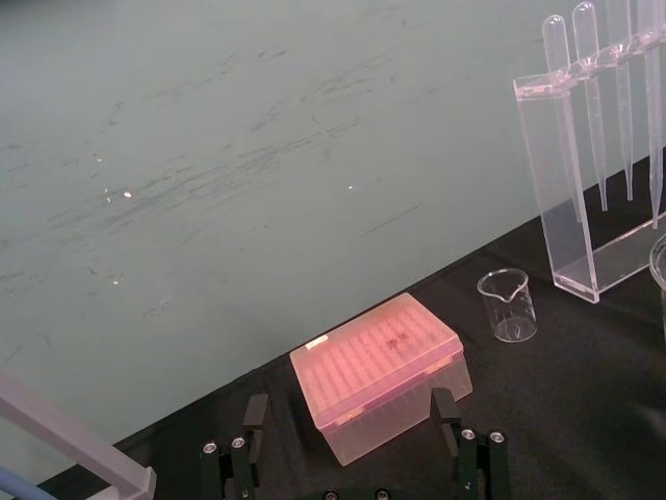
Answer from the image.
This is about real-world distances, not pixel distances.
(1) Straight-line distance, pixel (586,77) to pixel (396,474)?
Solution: 308 mm
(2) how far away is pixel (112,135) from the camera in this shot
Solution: 544 mm
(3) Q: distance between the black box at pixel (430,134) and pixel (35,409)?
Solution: not in frame
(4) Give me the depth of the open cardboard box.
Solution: no open cardboard box in this image
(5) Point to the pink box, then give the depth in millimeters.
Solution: (380,369), 301 mm
